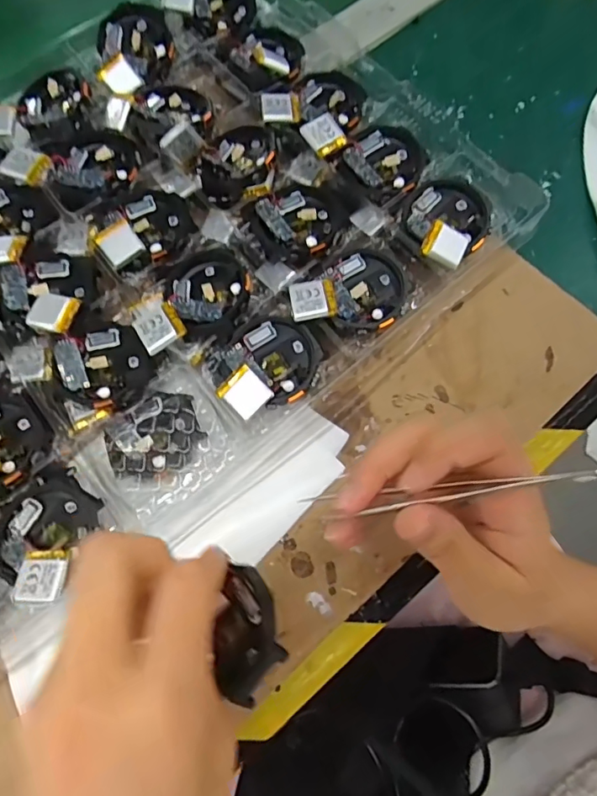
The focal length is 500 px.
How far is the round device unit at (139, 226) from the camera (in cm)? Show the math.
Opposite edges: (93, 246), (190, 212)
True size ≈ 6.1 cm
Apparent size = √((190 - 93)² + (246 - 212)²) = 103 px
Depth = focal length × true size / apparent size = 500 × 6.1 / 103 = 29.6 cm
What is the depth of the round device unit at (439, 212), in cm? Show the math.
Opposite edges: (449, 177), (449, 269)
True size ≈ 5.2 cm
Apparent size = 269 - 177 = 92 px
Depth = focal length × true size / apparent size = 500 × 5.2 / 92 = 28.3 cm
